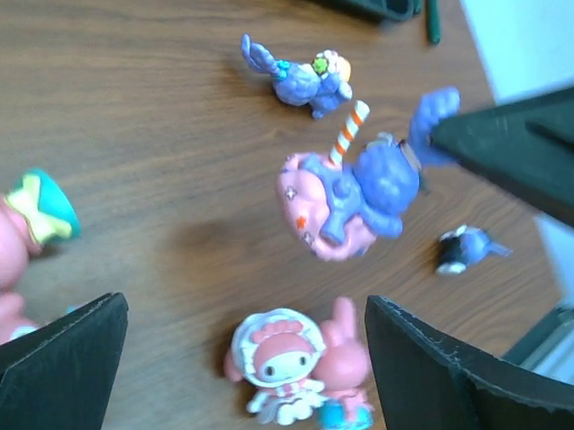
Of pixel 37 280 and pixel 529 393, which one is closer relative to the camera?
pixel 529 393

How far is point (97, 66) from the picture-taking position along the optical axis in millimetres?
250

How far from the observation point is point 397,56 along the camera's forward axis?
46.3 centimetres

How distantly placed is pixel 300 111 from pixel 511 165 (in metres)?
0.198

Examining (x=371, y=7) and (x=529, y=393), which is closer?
(x=529, y=393)

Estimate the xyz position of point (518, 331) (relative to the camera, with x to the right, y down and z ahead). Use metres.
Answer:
(0.252, 0.127, 0.475)

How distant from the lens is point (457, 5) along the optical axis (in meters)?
0.595

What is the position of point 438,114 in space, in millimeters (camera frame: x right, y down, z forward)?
(65, -43, 193)

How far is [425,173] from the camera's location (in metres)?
0.438

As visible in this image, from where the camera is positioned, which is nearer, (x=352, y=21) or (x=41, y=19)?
(x=41, y=19)

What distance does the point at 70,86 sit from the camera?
0.237m

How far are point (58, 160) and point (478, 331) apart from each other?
394mm

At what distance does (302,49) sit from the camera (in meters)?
0.369

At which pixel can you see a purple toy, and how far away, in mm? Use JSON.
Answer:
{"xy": [304, 75], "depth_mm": 310}

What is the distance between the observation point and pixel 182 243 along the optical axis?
25.3cm

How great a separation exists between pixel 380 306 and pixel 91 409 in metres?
0.088

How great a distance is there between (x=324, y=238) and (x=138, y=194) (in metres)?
0.113

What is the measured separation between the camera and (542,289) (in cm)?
53.7
